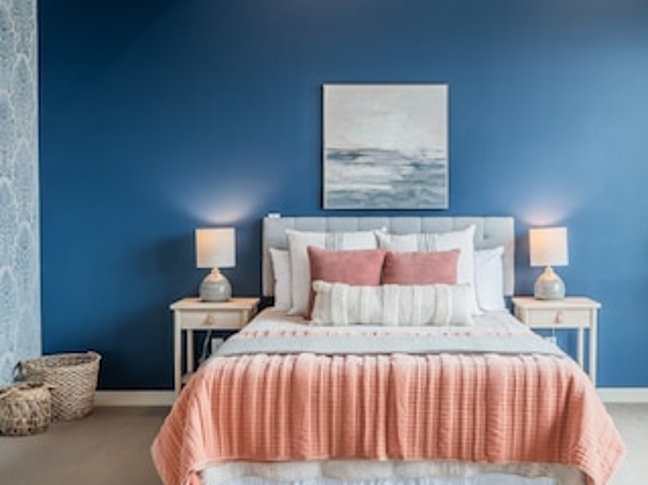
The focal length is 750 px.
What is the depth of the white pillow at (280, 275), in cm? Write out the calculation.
Endpoints: (279, 248), (283, 311)
True size ≈ 38.8 cm
Size in pixels = √((283 - 279)² + (311 - 248)²) = 63 px
Depth = focal length · true size / size in pixels = 750 · 38.8 / 63 = 461.9 cm
